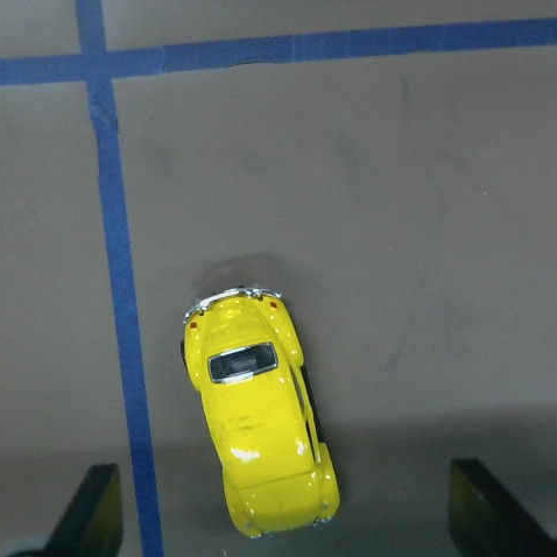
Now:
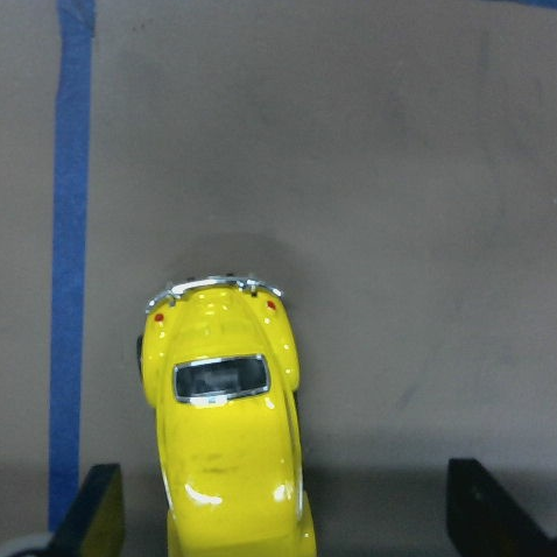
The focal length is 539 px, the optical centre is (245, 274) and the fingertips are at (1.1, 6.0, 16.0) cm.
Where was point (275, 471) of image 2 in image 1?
[290, 424]
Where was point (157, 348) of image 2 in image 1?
[195, 347]
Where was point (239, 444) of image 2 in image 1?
[260, 407]
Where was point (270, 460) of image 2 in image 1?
[285, 416]
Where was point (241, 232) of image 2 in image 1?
[245, 254]
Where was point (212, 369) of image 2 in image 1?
[235, 357]
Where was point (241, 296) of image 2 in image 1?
[251, 301]
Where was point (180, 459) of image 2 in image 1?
[220, 423]
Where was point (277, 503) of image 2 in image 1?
[296, 447]
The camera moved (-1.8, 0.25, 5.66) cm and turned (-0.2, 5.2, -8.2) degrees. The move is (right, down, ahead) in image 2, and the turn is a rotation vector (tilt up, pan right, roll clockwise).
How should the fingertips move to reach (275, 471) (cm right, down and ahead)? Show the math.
Same point in image 1: (290, 424)
Lens distortion: small
Without the rotation = (290, 424) rotated by (0.2, -5.2, 8.2) degrees = (219, 423)
Shift in x = 219 - 275 = -56 px
Pixels from centre = 219 - 245 = -26 px
Depth = (focal length * move right - pixels from centre * move ahead) / shift = (539 * (-1.8) - (-26) * 5.66) / (-56) = (-970.2 - (-147.16)) / (-56) = -823.04 / (-56) = 14.7 cm
Right of the camera = (x - centre x) * depth / focal length = (275 - 245) * 14.7 / 539 = 0.8 cm
Down from the camera = (y - centre y) * depth / focal length = (471 - 274) * 14.7 / 539 = 5.4 cm
From the fingertips = (right, down, depth) - fingertips = (0.8, 5.4, 14.7) - (1.1, 6.0, 16.0) = (-0.3, -0.6, -1.3) cm
Would closing now pinch that exact spot? yes
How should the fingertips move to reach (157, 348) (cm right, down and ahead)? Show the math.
Same point in image 1: (195, 347)
Lens distortion: small
Without the rotation = (195, 347) rotated by (0.2, -5.2, 8.2) degrees = (135, 335)
Shift in x = 135 - 157 = -22 px
Pixels from centre = 135 - 245 = -110 px
Depth = (focal length * move right - pixels from centre * move ahead) / shift = (539 * (-1.8) - (-110) * 5.66) / (-22) = (-970.2 - (-622.6)) / (-22) = -347.6 / (-22) = 15.8 cm
Right of the camera = (x - centre x) * depth / focal length = (157 - 245) * 15.8 / 539 = -2.6 cm
Down from the camera = (y - centre y) * depth / focal length = (348 - 274) * 15.8 / 539 = 2.2 cm
From the fingertips = (right, down, depth) - fingertips = (-2.6, 2.2, 15.8) - (1.1, 6.0, 16.0) = (-3.7, -3.8, -0.2) cm
Would closing now pinch that exact spot? no
